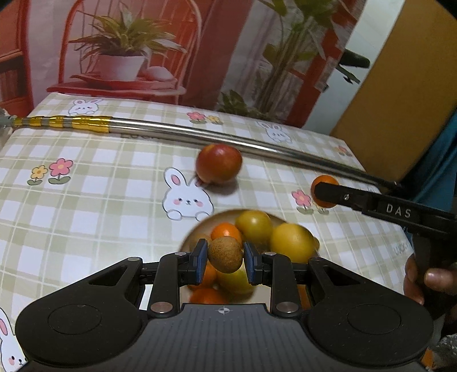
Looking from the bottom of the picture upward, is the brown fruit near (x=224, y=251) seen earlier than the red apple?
yes
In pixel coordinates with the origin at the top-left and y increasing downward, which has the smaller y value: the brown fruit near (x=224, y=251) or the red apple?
the red apple
